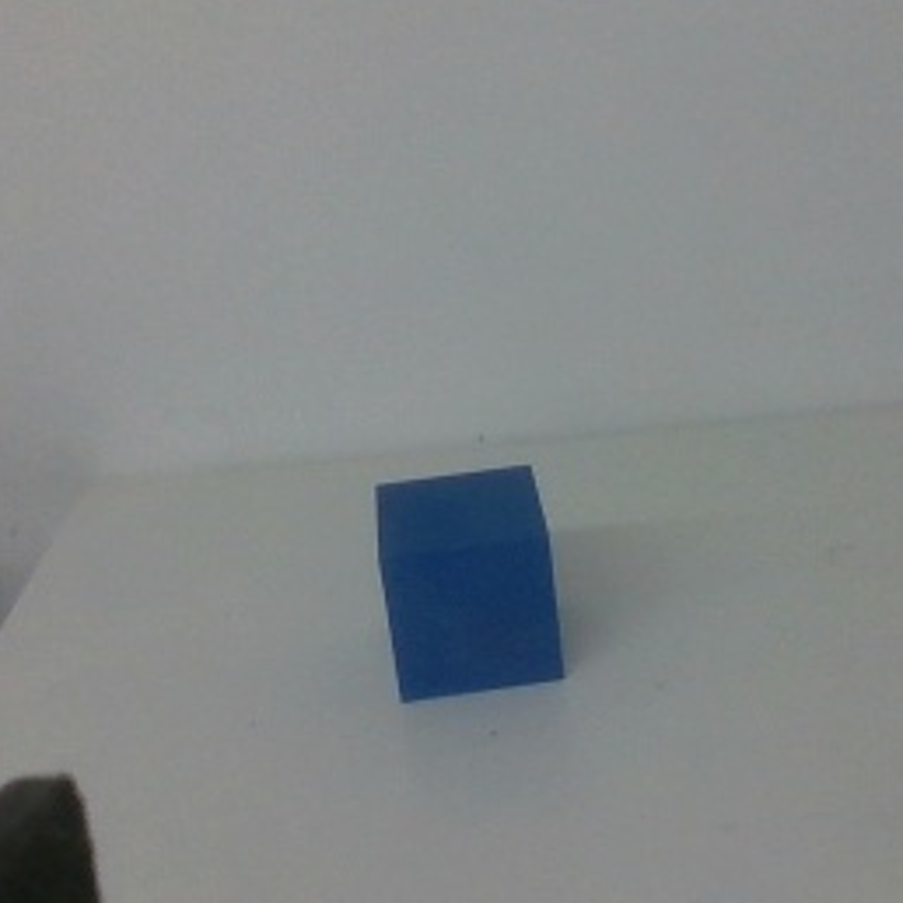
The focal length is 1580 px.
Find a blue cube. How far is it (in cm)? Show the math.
Pixel: (463, 523)
Opposite edges: (454, 478), (482, 686)
Size in pixels = √((482 − 454)² + (686 − 478)²) = 210 px
Physical size ≈ 6.8 cm
Distance = focal length × physical size / size in pixels = 1580 × 6.8 / 210 = 51.2 cm
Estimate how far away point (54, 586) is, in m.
0.60
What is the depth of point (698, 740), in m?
0.46
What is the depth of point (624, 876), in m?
0.40
